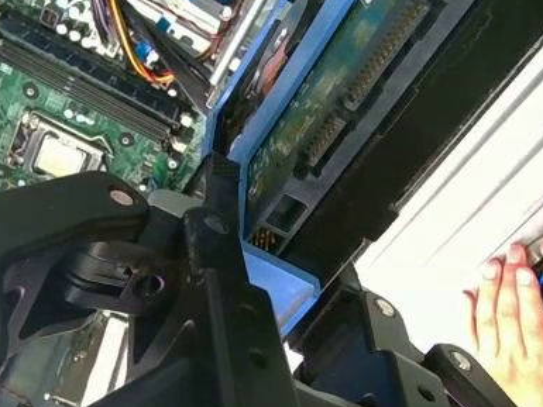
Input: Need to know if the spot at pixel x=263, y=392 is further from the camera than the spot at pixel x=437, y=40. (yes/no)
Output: No
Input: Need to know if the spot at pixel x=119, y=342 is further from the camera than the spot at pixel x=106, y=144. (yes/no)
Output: Yes
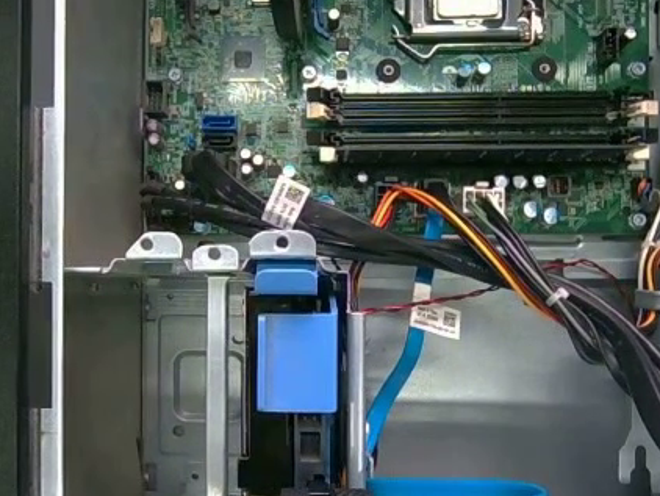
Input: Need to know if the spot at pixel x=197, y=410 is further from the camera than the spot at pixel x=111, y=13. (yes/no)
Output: Yes
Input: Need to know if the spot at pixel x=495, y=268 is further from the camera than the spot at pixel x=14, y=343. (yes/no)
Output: Yes
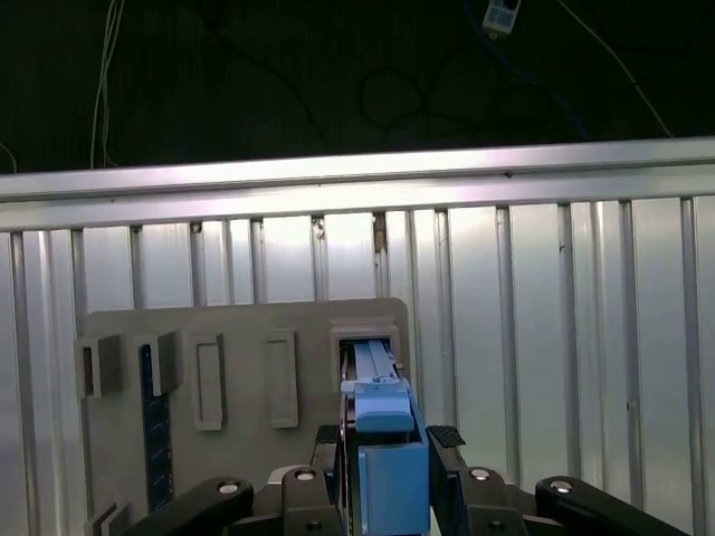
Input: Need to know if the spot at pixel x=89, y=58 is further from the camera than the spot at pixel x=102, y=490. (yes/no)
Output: Yes
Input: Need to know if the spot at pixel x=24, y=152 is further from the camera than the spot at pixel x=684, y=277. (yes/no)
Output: Yes
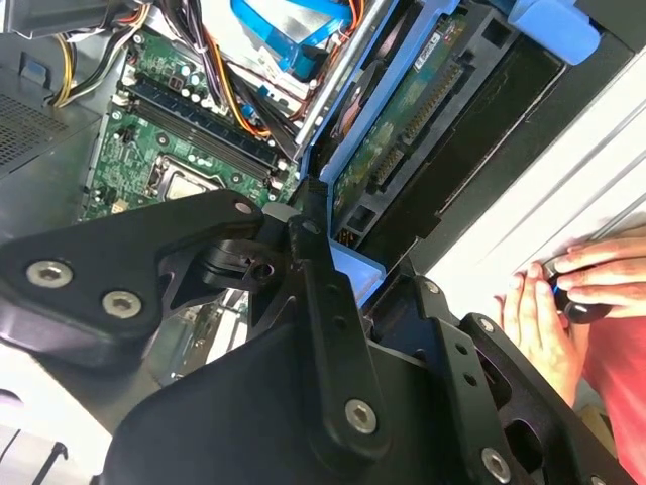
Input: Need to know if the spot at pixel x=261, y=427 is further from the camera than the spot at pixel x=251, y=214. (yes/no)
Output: No
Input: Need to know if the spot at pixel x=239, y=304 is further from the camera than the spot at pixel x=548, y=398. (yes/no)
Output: Yes
